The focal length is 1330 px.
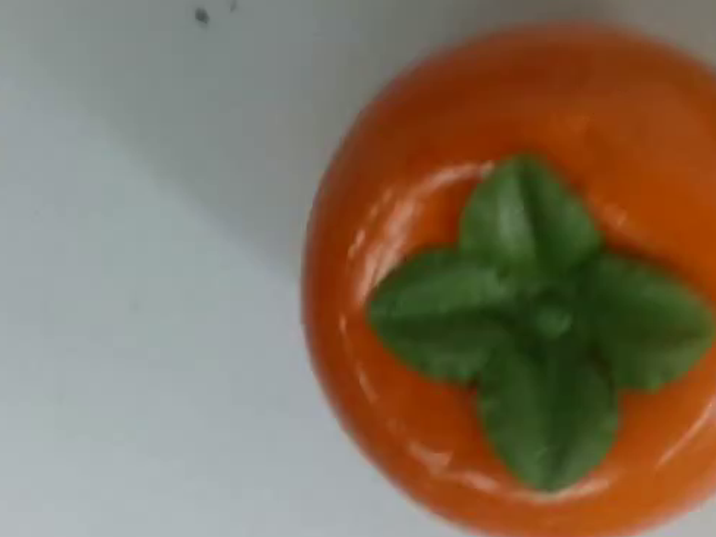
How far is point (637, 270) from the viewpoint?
182 mm

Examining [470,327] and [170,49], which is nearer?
[470,327]

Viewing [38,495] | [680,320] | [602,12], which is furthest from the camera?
[38,495]

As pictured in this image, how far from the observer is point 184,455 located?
0.915ft

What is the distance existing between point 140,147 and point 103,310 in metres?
0.04

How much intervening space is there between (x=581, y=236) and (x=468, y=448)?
3.6 centimetres

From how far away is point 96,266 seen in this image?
0.899ft

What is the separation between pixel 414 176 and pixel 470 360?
0.03 m

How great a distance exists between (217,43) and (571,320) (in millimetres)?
105

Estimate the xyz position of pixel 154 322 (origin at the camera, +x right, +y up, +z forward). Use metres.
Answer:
(-0.041, -0.011, 0.274)

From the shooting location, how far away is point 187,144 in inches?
10.37

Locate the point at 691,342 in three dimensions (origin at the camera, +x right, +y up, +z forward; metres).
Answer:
(0.046, -0.010, 0.184)

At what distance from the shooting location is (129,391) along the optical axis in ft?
0.92

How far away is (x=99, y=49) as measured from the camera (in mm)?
263

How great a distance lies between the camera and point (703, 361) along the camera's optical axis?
184mm

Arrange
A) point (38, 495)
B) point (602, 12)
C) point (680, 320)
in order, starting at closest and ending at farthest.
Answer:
point (680, 320) < point (602, 12) < point (38, 495)

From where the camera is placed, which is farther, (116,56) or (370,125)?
(116,56)

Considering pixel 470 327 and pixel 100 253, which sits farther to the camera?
pixel 100 253

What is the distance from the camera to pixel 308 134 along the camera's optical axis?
0.843 feet

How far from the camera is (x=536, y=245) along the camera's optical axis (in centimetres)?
18.4

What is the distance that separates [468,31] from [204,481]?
4.26 inches

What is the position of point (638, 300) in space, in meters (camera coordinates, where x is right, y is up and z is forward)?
(0.039, -0.004, 0.183)

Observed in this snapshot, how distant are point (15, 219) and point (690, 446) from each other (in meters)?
0.15
